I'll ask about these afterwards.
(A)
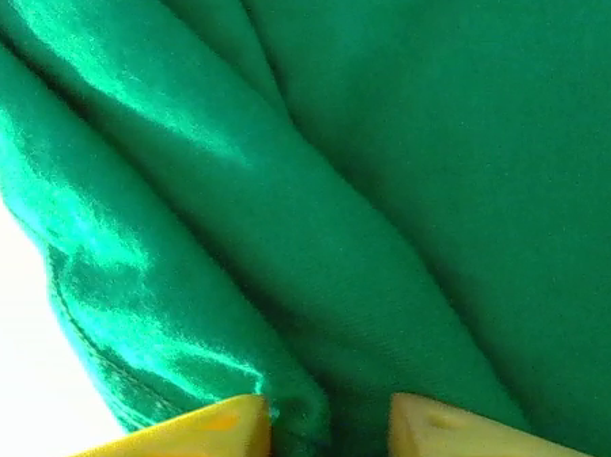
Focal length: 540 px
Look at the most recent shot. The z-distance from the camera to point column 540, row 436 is 8.4 centimetres.
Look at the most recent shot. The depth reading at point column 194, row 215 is 10.1 centimetres.
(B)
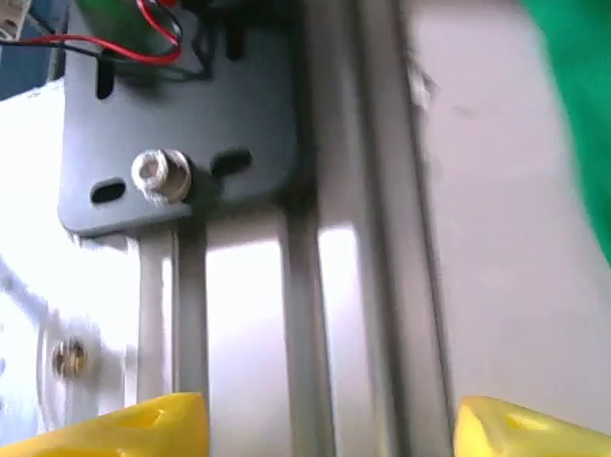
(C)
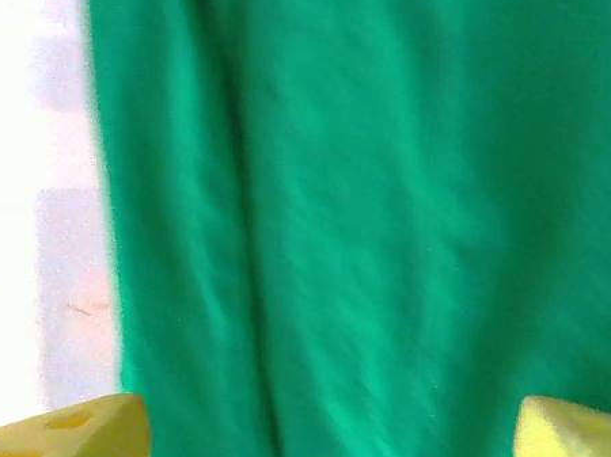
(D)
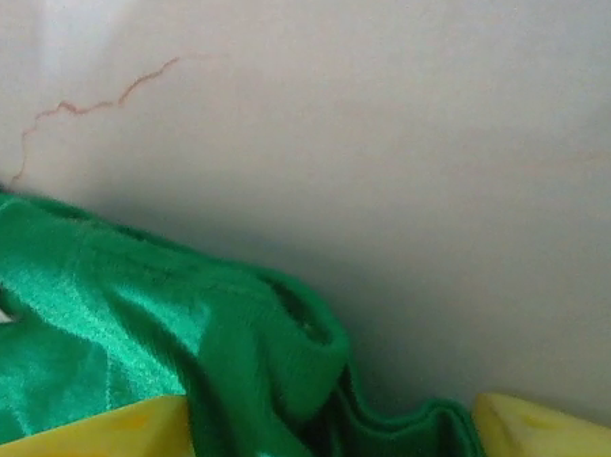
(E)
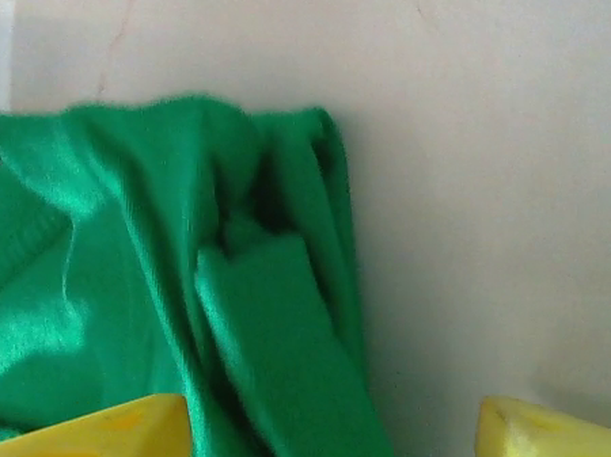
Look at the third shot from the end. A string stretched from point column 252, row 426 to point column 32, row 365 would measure 25.9 centimetres.
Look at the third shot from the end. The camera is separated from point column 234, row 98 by 14.9 centimetres.
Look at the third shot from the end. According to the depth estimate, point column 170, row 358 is 16.5 centimetres from the camera.
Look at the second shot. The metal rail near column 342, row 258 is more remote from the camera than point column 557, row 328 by 2.0 centimetres.
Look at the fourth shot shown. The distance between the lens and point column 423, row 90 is 8.7 centimetres.
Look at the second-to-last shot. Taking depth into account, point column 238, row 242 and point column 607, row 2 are 8.1 centimetres apart.
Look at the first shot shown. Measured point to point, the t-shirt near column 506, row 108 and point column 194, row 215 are 5.8 centimetres apart.
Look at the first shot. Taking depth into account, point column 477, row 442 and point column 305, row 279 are 3.7 centimetres apart.
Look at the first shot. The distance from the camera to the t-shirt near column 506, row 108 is 8.5 centimetres.
